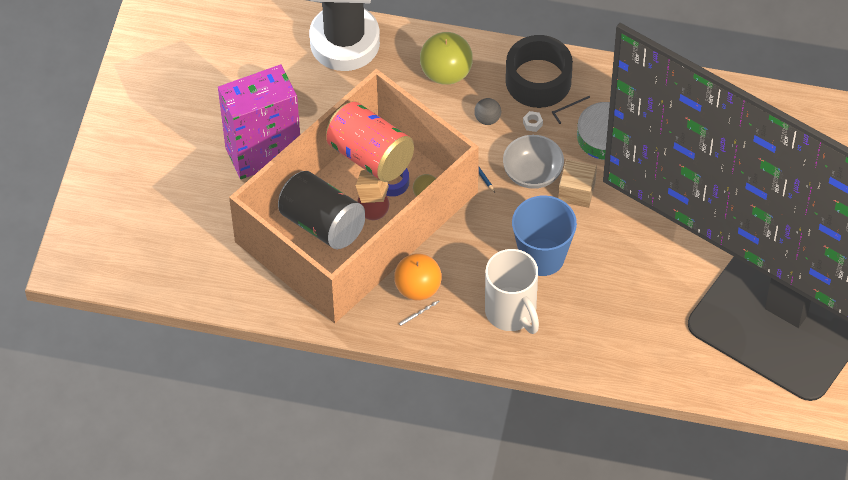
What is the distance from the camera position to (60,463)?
4611 millimetres

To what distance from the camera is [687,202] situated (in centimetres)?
374.9

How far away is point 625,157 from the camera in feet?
12.34

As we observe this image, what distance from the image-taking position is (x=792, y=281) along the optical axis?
373.5 cm

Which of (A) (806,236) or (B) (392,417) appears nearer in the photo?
(A) (806,236)

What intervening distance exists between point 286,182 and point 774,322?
0.72m

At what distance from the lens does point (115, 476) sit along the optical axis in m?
4.60

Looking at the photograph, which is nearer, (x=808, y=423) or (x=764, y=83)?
(x=808, y=423)

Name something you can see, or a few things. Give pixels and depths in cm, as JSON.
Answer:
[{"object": "nut", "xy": [532, 117], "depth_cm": 403.7}]

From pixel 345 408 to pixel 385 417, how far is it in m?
0.07

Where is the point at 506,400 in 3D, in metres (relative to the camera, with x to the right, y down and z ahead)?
(0.141, 0.274, 4.667)

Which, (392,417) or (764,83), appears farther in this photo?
(392,417)

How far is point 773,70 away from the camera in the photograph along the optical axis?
5.02 meters

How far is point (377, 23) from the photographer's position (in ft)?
13.44

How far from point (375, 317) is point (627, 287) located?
1.185ft

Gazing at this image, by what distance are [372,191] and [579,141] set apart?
1.091 ft

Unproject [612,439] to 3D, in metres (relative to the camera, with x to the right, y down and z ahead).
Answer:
(0.319, 0.338, 4.626)

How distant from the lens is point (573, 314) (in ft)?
12.68
